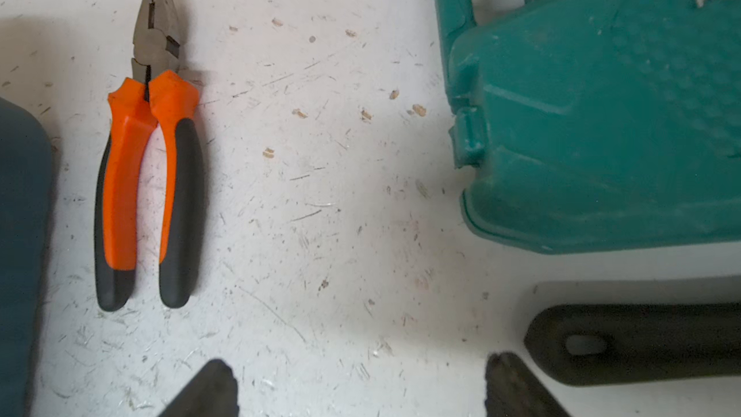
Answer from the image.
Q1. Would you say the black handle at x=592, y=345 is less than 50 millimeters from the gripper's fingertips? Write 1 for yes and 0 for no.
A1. 0

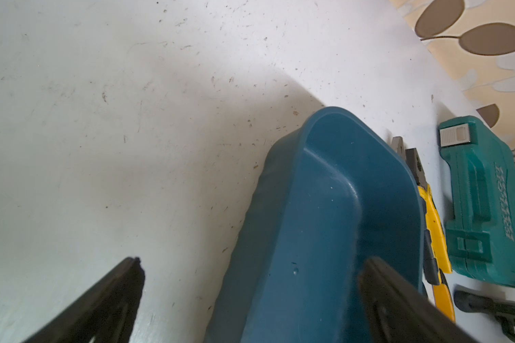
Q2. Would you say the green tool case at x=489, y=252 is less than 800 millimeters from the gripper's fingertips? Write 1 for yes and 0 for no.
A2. 1

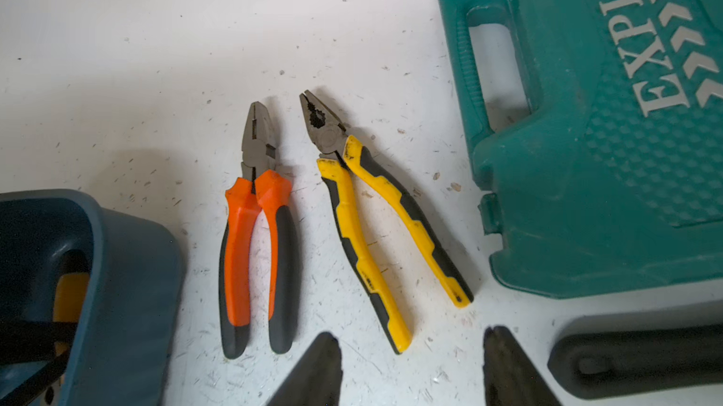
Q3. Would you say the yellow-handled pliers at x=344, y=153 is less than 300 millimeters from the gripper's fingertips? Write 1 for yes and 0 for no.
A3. 1

